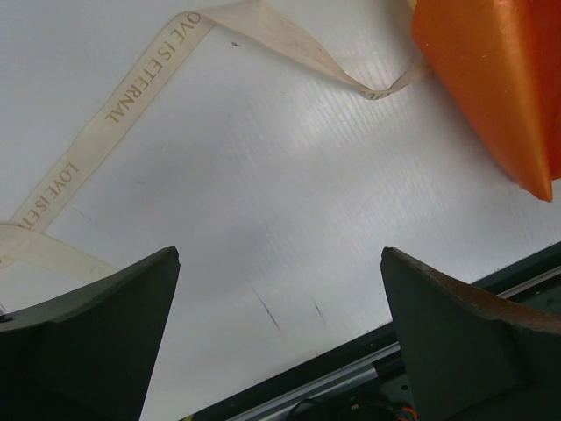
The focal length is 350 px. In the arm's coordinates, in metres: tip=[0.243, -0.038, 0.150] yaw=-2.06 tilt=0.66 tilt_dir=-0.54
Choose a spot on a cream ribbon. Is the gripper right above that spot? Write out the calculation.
Cream ribbon: at (252, 17)
Going straight down, the gripper lands at: (276, 199)
Gap right in the image ~ -0.016 m
Gap up in the image ~ 0.135 m
Image right, in the arm's axes = (cos(yaw), sin(yaw)) = (cos(-2.06), sin(-2.06)) = (-0.470, -0.883)
Image up, in the arm's axes = (-sin(yaw), cos(yaw)) = (0.883, -0.470)
Move = gap right * image right + gap up * image up = -0.016 * (-0.470, -0.883) + 0.135 * (0.883, -0.470) = (0.127, -0.049) m
Goal = tip + move = (0.243, -0.038) + (0.127, -0.049) = (0.370, -0.087) m
Length of the move = sqrt(0.127**2 + (-0.049)**2) = 0.136 m
Lined up (within 0.02 m)? 0.136 >= 0.02, so no
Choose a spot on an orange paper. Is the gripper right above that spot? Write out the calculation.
Orange paper: at (493, 50)
Going straight down, the gripper lands at: (276, 199)
Gap right in the image ~ 0.136 m
Gap up in the image ~ 0.103 m
Image right, in the arm's axes = (cos(yaw), sin(yaw)) = (cos(-2.06), sin(-2.06)) = (-0.470, -0.883)
Image up, in the arm's axes = (-sin(yaw), cos(yaw)) = (0.883, -0.470)
Move = gap right * image right + gap up * image up = 0.136 * (-0.470, -0.883) + 0.103 * (0.883, -0.470) = (0.027, -0.168) m
Goal = tip + move = (0.243, -0.038) + (0.027, -0.168) = (0.270, -0.206) m
Length of the move = sqrt(0.027**2 + (-0.168)**2) = 0.170 m
Lined up (within 0.02 m)? 0.170 >= 0.02, so no
